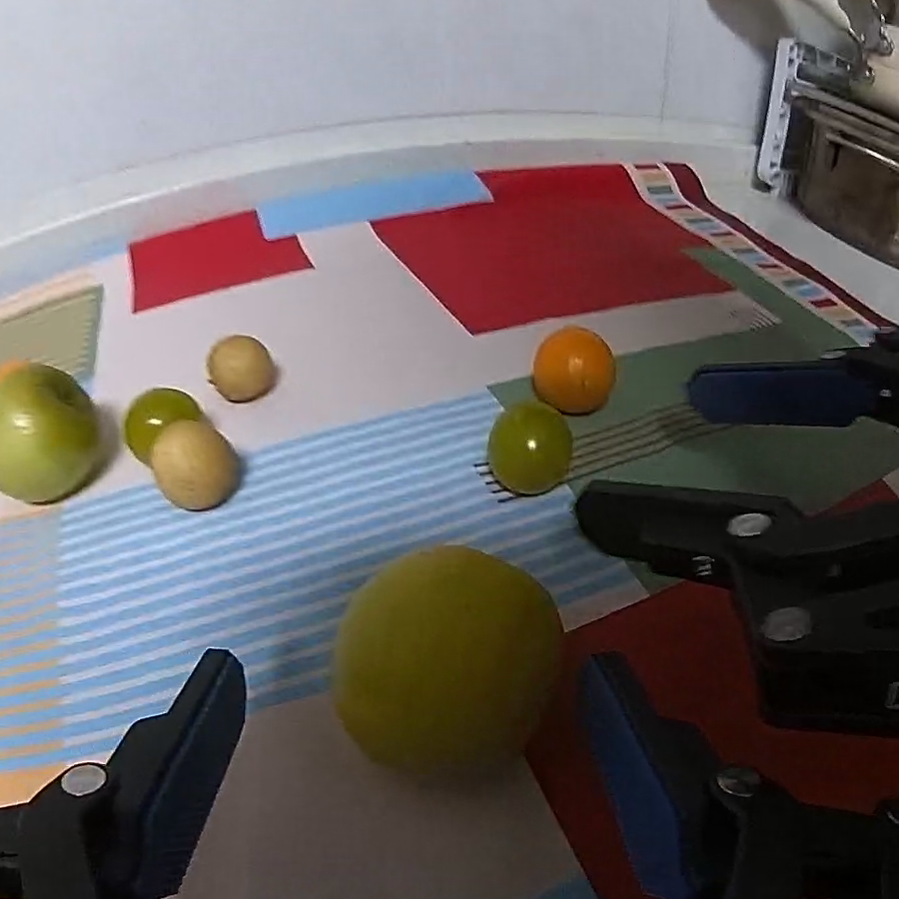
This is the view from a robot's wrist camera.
Operator: Suppose the green apple is pushed on its right side, camera view. Does it slide toward the large yellow-green fruit at pixel x=446, y=658?
Robot: No
Operator: Suppose a robot drags the small green fruit at pixel x=161, y=419 a little to the left. Relative to the image, is that away from the centre or toward the centre?
Robot: Away from the centre
Operator: If someone denied that the large yellow-green fruit at pixel x=446, y=658 is nearer the camera than the green apple, would they be wrong or right?
Robot: Wrong
Operator: If the large yellow-green fruit at pixel x=446, y=658 started tipping sideways toward the small green fruit at pixel x=161, y=419, which side of the large yellow-green fruit at pixel x=446, y=658, left or right as the camera sees it, would need a brace?
Robot: Left
Operator: Suppose the green apple and the large yellow-green fruit at pixel x=446, y=658 were shifted, keeping their distances from the camera, so it looked straight through both. Which would be in front, the large yellow-green fruit at pixel x=446, y=658 or the green apple?
Robot: The large yellow-green fruit
